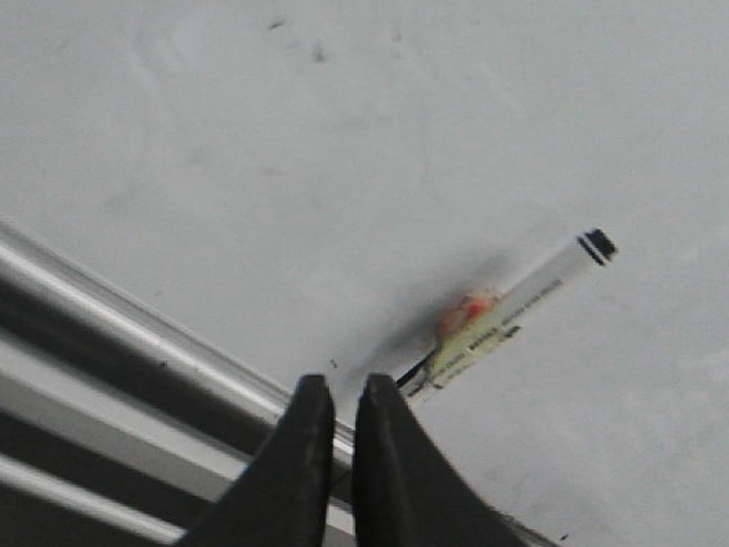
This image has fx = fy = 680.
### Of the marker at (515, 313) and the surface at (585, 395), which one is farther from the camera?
The surface at (585, 395)

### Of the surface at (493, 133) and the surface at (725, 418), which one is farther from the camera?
The surface at (725, 418)

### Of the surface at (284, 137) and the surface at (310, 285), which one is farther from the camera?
The surface at (310, 285)

